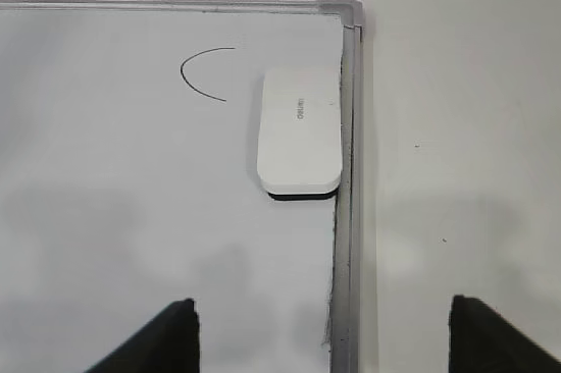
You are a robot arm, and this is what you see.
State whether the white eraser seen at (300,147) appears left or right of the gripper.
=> left
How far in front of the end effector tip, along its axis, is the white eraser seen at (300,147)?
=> 11.0 inches
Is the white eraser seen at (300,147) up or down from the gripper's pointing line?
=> down
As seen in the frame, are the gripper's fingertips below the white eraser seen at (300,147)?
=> yes
